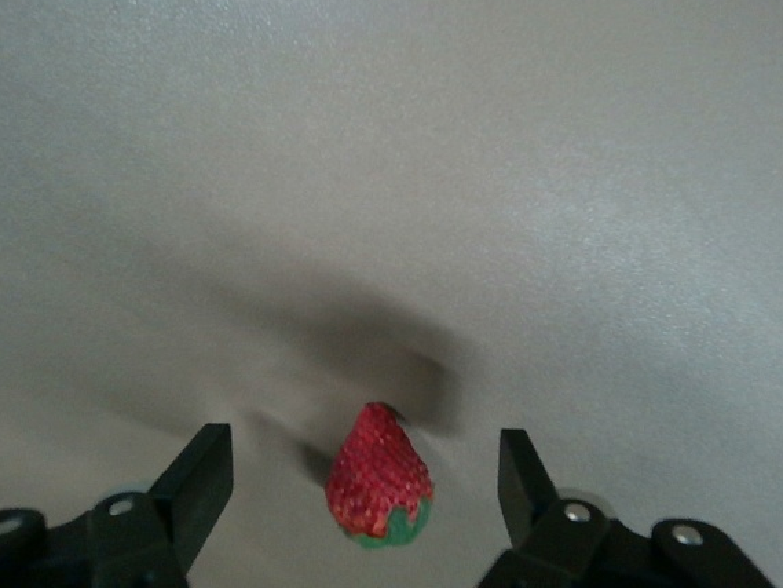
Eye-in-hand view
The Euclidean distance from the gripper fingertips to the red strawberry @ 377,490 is 1.7 centimetres.
